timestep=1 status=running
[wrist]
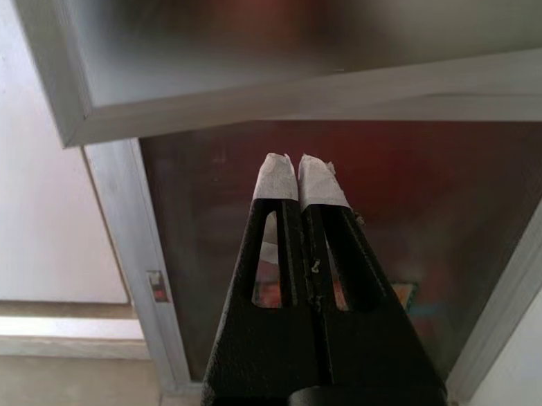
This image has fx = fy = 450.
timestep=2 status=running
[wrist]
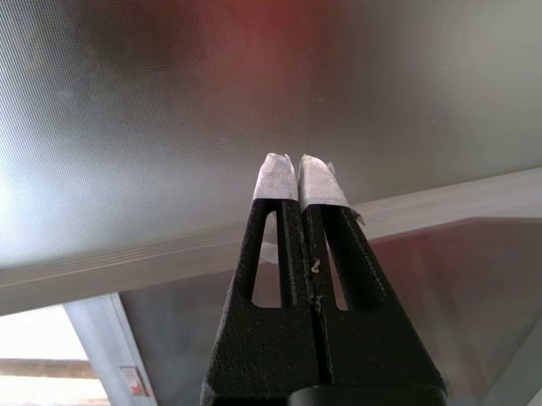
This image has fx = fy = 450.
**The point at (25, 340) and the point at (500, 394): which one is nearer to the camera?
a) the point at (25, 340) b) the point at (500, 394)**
b

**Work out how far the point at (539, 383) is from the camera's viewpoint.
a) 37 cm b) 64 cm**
b

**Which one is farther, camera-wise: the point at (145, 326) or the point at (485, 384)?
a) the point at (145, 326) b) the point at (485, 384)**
b

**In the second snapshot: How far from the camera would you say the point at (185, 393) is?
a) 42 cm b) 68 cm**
b

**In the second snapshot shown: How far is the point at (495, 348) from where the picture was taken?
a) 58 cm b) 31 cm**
a

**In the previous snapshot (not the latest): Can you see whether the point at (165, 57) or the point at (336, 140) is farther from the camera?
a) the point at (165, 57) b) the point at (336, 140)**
b

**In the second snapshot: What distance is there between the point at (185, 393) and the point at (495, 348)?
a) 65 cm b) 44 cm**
b

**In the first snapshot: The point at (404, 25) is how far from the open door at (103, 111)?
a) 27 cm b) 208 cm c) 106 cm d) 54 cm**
a

